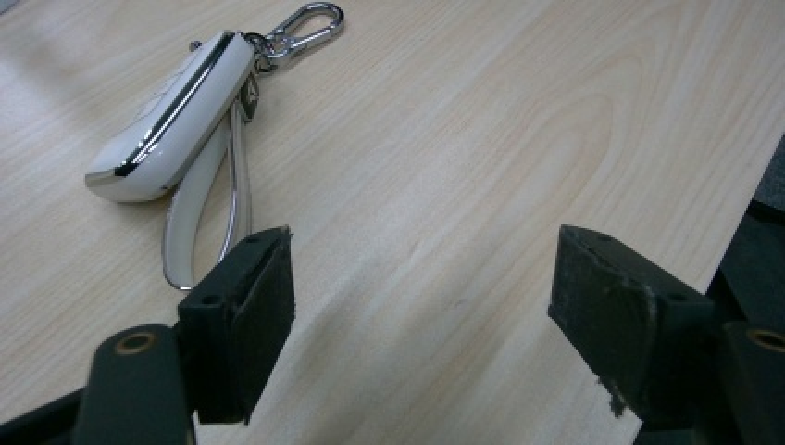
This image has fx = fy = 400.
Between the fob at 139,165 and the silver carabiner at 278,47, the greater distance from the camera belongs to the silver carabiner.
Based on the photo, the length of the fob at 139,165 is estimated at 7 centimeters.
